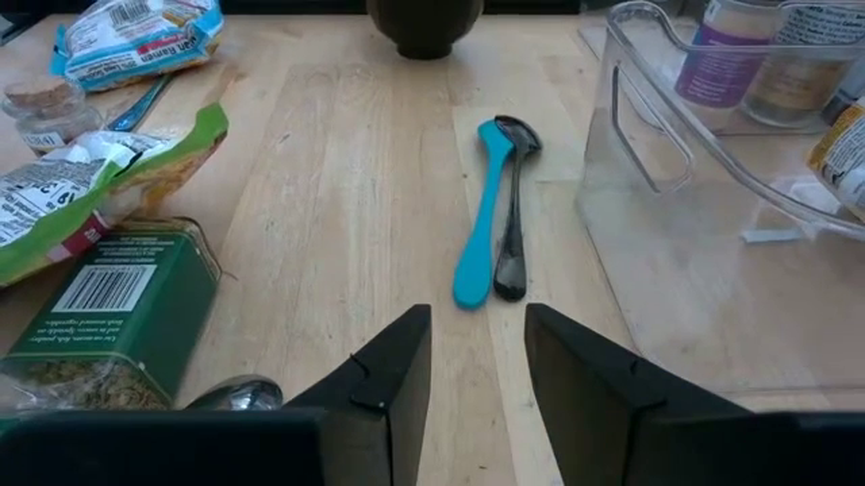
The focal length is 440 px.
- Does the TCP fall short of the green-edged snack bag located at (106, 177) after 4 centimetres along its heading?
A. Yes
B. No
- A
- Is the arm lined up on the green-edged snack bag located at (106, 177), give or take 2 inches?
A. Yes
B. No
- B
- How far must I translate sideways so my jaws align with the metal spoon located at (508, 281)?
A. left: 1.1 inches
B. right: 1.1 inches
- B
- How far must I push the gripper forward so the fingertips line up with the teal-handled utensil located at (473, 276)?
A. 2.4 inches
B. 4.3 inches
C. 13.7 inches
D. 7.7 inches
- B
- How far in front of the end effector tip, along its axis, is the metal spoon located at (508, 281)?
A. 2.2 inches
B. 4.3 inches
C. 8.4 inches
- B
